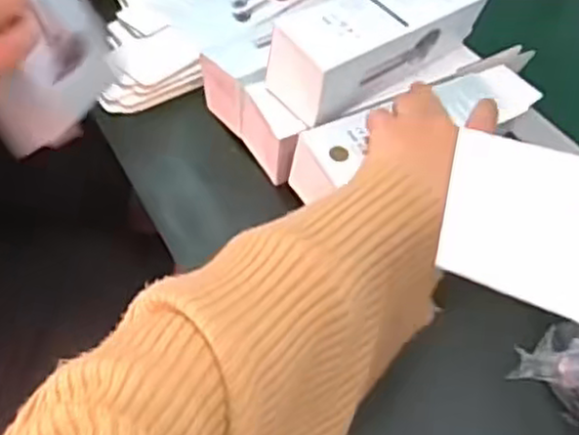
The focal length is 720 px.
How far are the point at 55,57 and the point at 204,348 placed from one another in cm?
26.0

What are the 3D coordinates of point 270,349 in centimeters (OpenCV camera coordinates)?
(-0.8, 5.6, 30.4)

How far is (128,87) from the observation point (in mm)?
640

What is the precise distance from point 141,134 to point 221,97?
0.288 ft

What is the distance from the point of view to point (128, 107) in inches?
25.32

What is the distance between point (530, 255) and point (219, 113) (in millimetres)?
396

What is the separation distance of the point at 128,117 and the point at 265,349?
40.0 centimetres

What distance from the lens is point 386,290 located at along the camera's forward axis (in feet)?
1.21

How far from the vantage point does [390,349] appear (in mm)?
398

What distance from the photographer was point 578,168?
261 mm

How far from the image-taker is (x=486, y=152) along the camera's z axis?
276 millimetres

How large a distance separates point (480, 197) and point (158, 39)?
0.47 metres

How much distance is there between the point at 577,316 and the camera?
0.862 feet

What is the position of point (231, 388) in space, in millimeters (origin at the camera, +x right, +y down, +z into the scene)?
(-23, 68, 284)

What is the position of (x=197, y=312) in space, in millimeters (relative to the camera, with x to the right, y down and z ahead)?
(-38, 39, 297)

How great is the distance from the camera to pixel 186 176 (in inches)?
25.35

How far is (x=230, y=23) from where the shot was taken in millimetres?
684

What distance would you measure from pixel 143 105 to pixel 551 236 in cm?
45.5
